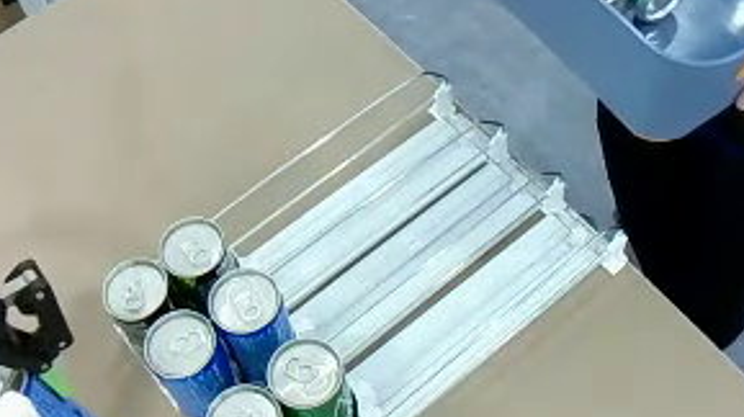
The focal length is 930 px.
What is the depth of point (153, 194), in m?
0.85
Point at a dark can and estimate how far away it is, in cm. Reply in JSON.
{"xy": [310, 389], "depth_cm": 61.0}
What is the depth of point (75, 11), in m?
0.97
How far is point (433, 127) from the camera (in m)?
0.88
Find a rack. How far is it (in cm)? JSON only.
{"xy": [408, 243], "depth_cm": 82.1}
